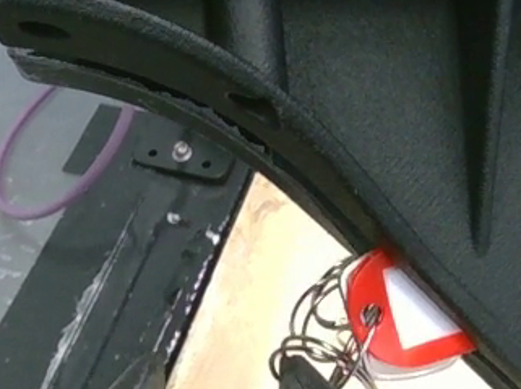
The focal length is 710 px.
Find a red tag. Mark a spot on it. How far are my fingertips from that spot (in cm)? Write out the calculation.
Where the fingertips would meet: at (221, 353), depth ~ 14.8 cm
Red tag: at (406, 331), depth ~ 12.1 cm
Forward = object depth - fingertip depth = 12.1 - 14.8 = -2.7 cm
Right of the fingertips ~ 3.2 cm
Down from the fingertips ~ -0.8 cm
Distance = sqrt(forward**2 + right**2 + down**2) = sqrt((-2.7)**2 + 3.2**2 + (-0.8)**2) = 4.3 cm
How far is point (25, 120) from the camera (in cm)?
53.1
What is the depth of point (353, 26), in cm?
11.1
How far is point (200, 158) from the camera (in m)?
0.484
